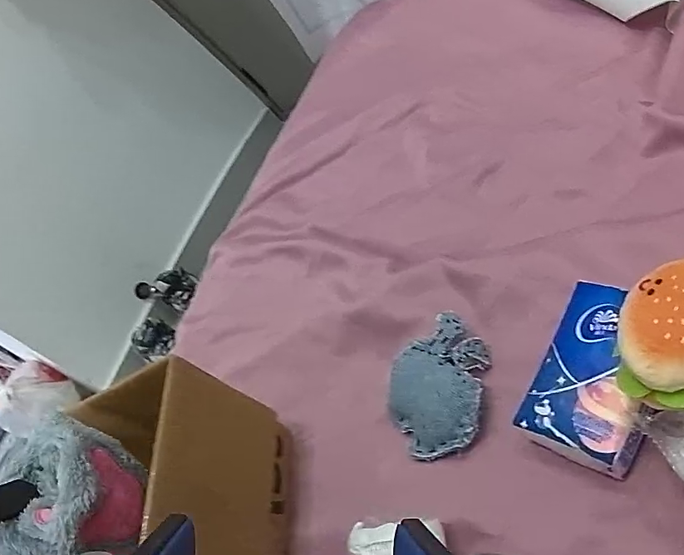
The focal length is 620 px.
What is the distance between the camera and the point at [99, 125]? [cm] Digits only.
Answer:
141.1
What is the depth value of the point at [70, 456]? [cm] Digits only.
Answer:
27.7
From this vantage point, how far off is the point at [469, 261]? [cm] Digits only.
Answer:
33.3
closer to camera: the point at [564, 551] or the point at [76, 495]?
Answer:
point at [564, 551]
What's the as-the-crow-flies distance from the point at [76, 495] to the point at [564, 551]? [cm] Digits only.
Answer:
22.2
How much distance separates the camera from the point at [387, 537]? [cm] Digits only.
Answer:
23.7
Distance of the point at [485, 538] from the lens? [cm] Digits only.
Answer:
24.2
